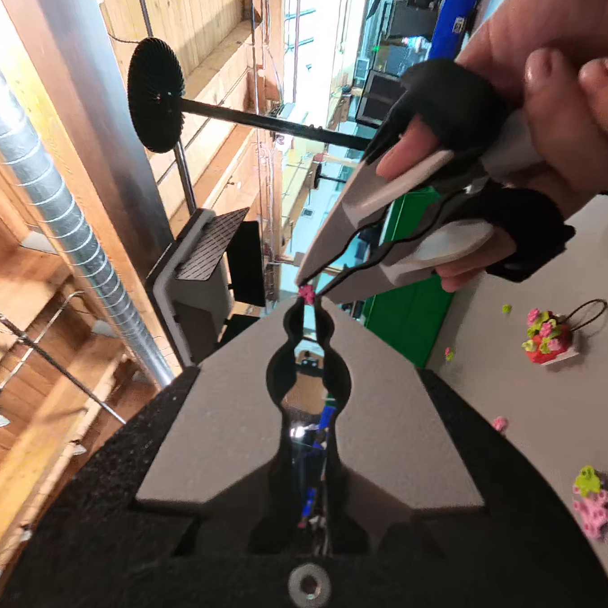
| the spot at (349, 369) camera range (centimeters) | 9.3 |
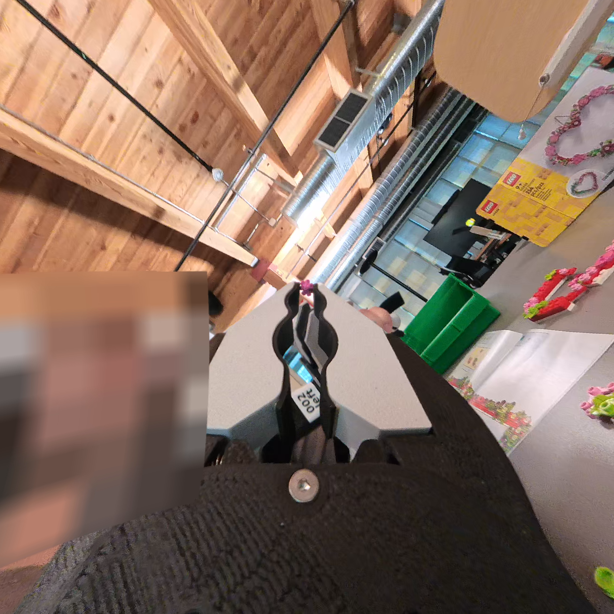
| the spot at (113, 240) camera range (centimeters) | 248.5 |
